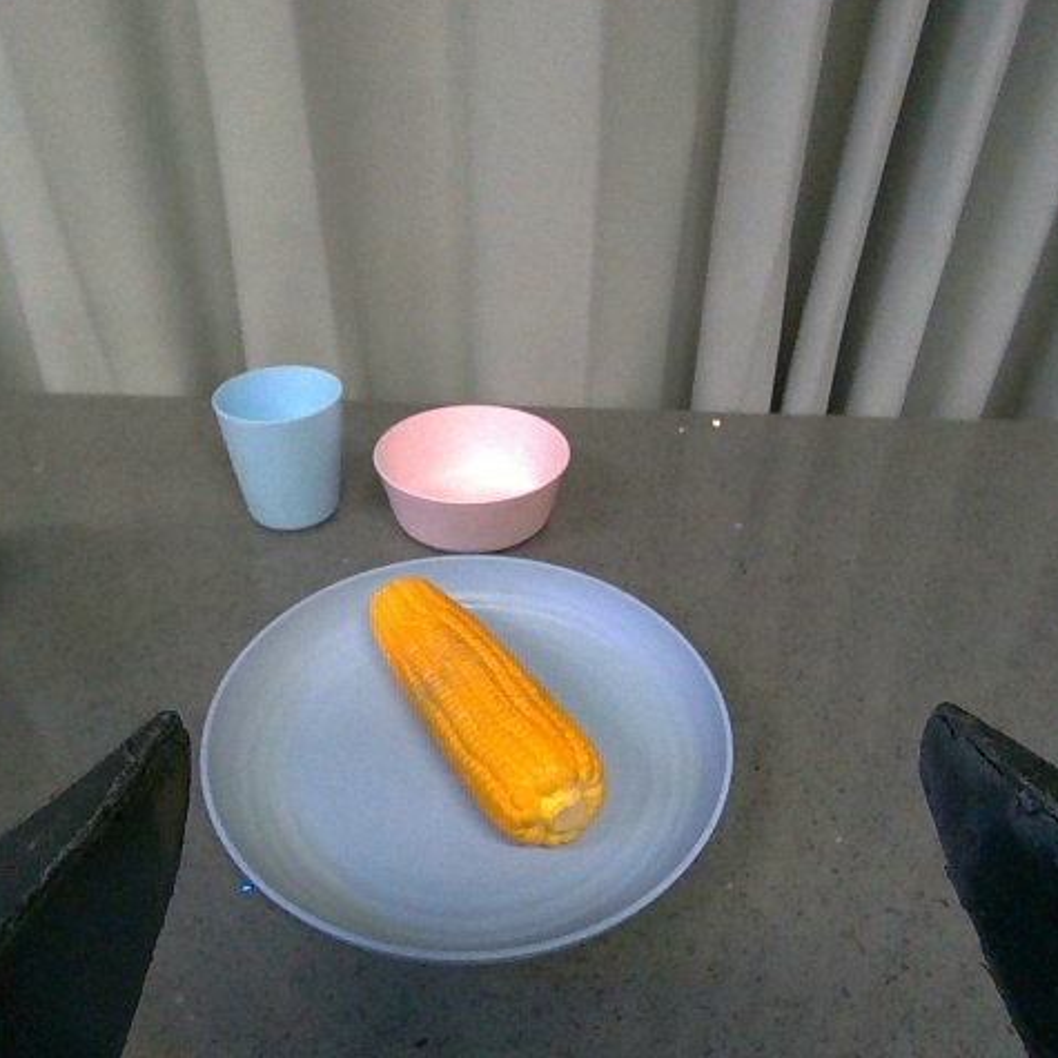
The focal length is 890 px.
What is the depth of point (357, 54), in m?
0.591
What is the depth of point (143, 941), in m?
0.088
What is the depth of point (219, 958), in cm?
32.4
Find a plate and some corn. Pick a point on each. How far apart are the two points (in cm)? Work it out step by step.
Plate: pixel (337, 802), depth ≈ 37.6 cm
Corn: pixel (520, 756), depth ≈ 34.0 cm
Offset in the image plane ≈ 8.1 cm
Depth offset = 37.6 - 34.0 = 3.6 cm
Total distance = √(offset in the image plane² + depth offset²) = √(8.1² + 3.6²) = 8.9 cm
